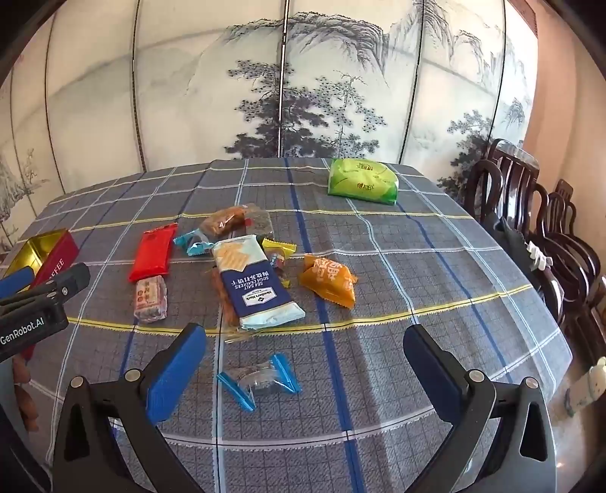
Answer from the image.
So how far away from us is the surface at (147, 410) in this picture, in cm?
~4.7 centimetres

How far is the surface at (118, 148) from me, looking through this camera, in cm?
~57.1 centimetres

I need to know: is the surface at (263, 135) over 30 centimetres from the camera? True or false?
True

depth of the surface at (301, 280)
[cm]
~26.1 centimetres

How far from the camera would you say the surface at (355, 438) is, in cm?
~14.2 centimetres

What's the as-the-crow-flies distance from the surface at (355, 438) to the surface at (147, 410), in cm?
~16.3 centimetres

